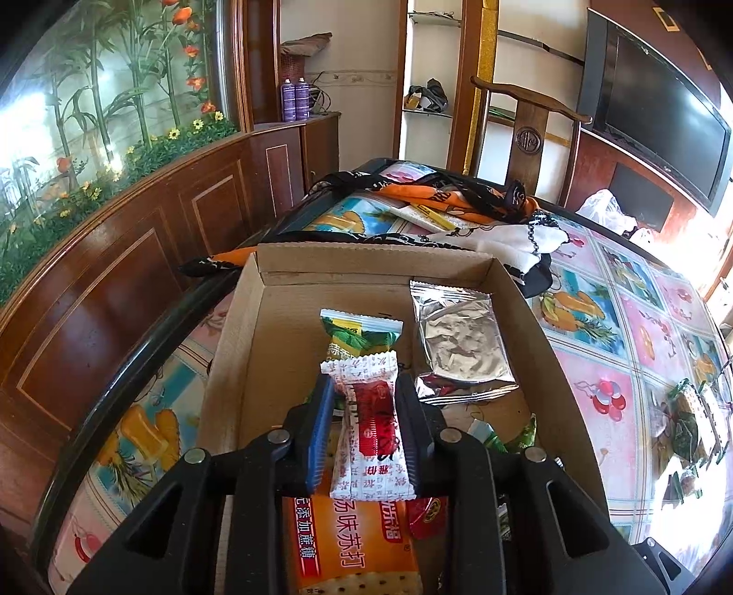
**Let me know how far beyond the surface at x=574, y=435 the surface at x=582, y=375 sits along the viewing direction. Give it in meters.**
0.060 meters

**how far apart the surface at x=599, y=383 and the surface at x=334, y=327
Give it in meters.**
0.231 meters

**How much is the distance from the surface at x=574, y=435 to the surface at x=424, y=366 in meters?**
0.110 meters

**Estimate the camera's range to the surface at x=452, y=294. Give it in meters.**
0.198 meters

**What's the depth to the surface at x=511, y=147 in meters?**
0.771 meters

